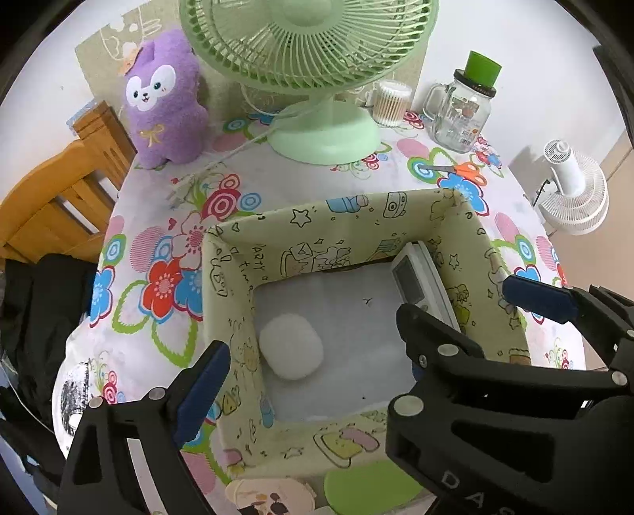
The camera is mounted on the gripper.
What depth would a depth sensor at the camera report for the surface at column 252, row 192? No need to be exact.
286 mm.
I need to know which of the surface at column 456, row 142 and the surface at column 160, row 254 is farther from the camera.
The surface at column 456, row 142.
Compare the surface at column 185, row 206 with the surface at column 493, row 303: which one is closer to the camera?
The surface at column 493, row 303.
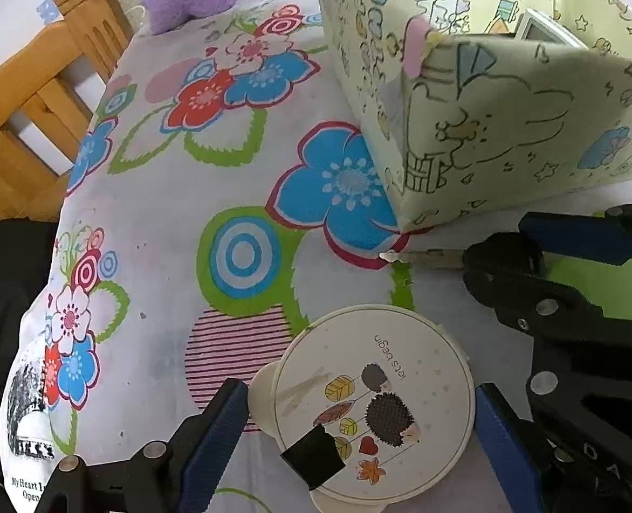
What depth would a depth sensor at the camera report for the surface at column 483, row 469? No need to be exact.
102 mm.
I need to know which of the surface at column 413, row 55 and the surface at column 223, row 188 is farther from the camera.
The surface at column 223, row 188.
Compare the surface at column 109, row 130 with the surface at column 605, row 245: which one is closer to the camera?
The surface at column 605, row 245.
